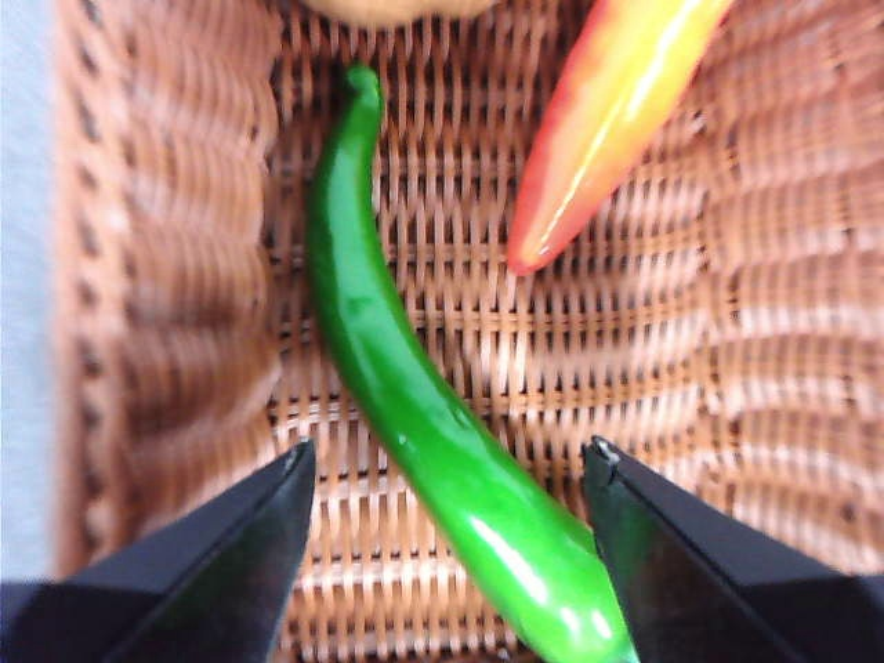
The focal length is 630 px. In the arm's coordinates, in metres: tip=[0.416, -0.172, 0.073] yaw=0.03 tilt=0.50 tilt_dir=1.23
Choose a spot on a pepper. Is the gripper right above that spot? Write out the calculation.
Pepper: at (416, 401)
Going straight down, the gripper lands at: (435, 451)
Error right in the picture ≈ -0.005 m
Error up in the picture ≈ 0.012 m
Picture right, in the arm's axes = (cos(yaw), sin(yaw)) = (cos(0.03), sin(0.03)) = (1.000, 0.030)
Picture up, in the arm's axes = (-sin(yaw), cos(yaw)) = (-0.030, 1.000)
Move = error right · picture right + error up · picture up = -0.005 · (1.000, 0.030) + 0.012 · (-0.030, 1.000) = (-0.005, 0.012) m
Goal = tip + move = (0.416, -0.172) + (-0.005, 0.012) = (0.411, -0.160) m
Length of the move = √((-0.005)² + 0.012²) = 0.013 m
Lined up (within 0.02 m)? 0.013 < 0.02, so yes
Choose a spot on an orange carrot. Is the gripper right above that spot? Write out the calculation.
Orange carrot: at (608, 118)
Going straight down, the gripper lands at: (435, 451)
Error right in the picture ≈ 0.045 m
Error up in the picture ≈ 0.086 m
Picture right, in the arm's axes = (cos(yaw), sin(yaw)) = (cos(0.03), sin(0.03)) = (1.000, 0.030)
Picture up, in the arm's axes = (-sin(yaw), cos(yaw)) = (-0.030, 1.000)
Move = error right · picture right + error up · picture up = 0.045 · (1.000, 0.030) + 0.086 · (-0.030, 1.000) = (0.042, 0.087) m
Goal = tip + move = (0.416, -0.172) + (0.042, 0.087) = (0.458, -0.085) m
Length of the move = √(0.042² + 0.087²) = 0.097 m
Lined up (within 0.02 m)? 0.097 ≥ 0.02, so no
